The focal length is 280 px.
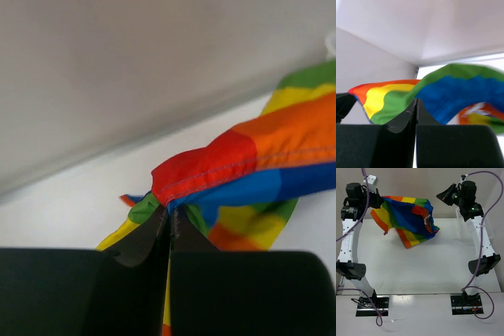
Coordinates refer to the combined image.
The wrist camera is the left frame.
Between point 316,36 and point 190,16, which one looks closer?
point 190,16

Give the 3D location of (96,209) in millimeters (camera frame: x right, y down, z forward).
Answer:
(-144, 85, 568)

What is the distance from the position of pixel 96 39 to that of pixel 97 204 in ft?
1.063

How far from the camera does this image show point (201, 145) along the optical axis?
0.628 meters

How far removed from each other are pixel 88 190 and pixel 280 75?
55.6 cm

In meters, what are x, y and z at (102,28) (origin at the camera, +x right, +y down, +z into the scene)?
(-0.084, -0.179, 0.357)

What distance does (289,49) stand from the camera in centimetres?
61.0

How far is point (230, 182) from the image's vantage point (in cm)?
13.5

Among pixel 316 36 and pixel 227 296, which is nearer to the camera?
pixel 227 296

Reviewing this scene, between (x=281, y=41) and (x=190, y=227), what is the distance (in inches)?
23.53

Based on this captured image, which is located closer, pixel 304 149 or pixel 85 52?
pixel 304 149

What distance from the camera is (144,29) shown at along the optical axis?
388mm

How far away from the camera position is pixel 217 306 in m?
0.030

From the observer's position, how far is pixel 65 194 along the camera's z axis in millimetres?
583

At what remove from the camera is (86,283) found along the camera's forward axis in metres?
0.032

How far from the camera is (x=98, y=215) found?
0.562 metres

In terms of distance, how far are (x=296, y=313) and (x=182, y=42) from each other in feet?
1.534
